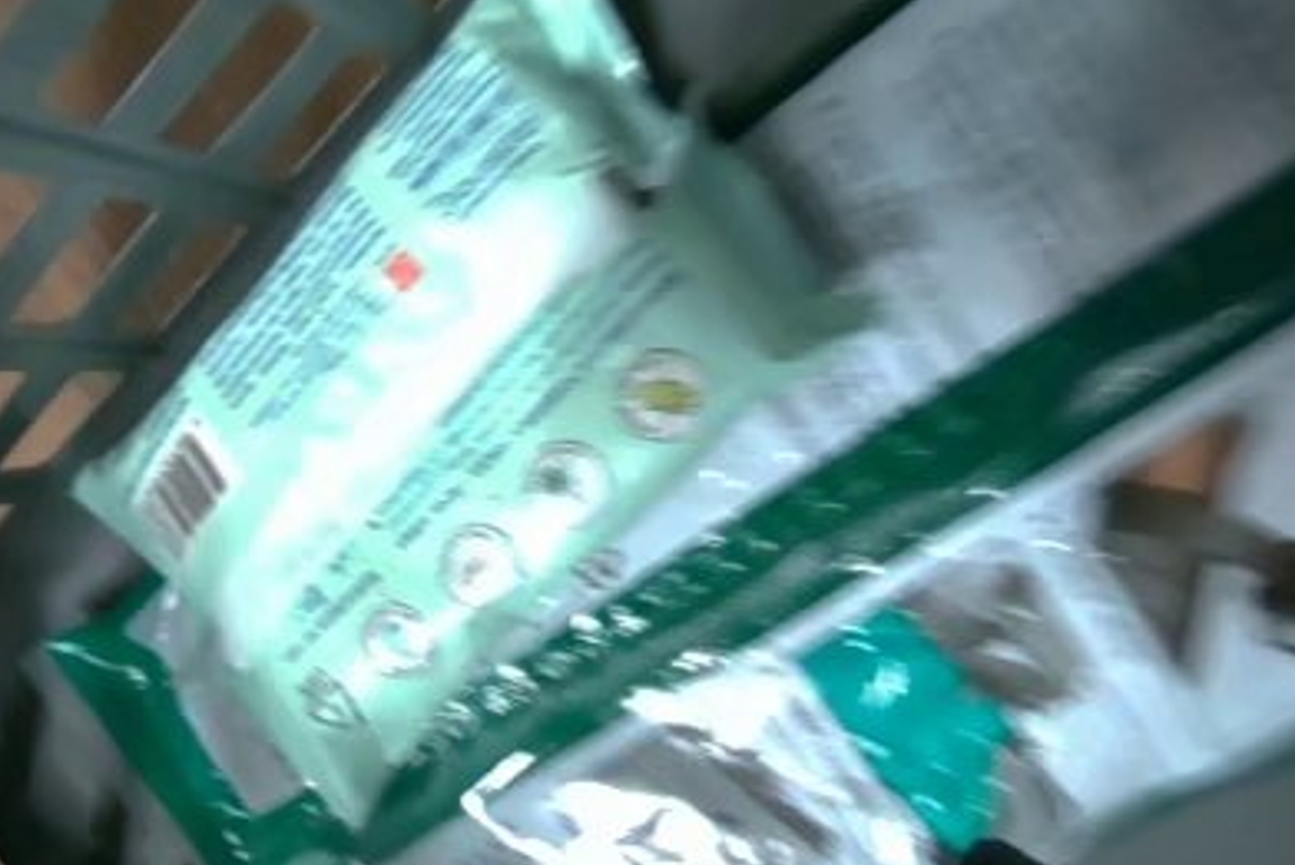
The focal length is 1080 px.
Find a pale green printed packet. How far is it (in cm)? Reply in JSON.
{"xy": [538, 299], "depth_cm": 16.3}
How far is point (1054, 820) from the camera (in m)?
0.18
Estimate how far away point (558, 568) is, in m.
0.17
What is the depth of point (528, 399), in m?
0.17
